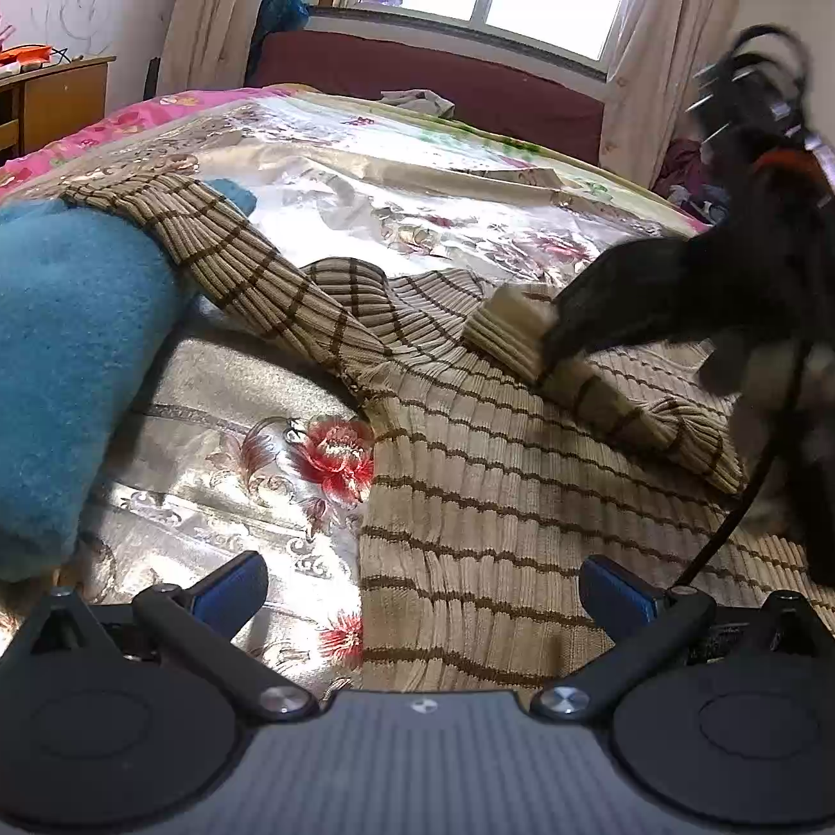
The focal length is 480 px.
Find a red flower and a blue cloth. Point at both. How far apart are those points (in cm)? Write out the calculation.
Red flower: pixel (333, 456), depth ≈ 22.3 cm
Blue cloth: pixel (40, 314), depth ≈ 14.0 cm
Difference across the image ≈ 12.4 cm
Depth difference = 22.3 - 14.0 = 8.3 cm
Distance = √(difference across the image² + depth difference²) = √(12.4² + 8.3²) = 14.9 cm
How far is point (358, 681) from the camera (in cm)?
15.3
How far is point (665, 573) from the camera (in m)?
0.211
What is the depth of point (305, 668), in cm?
15.1
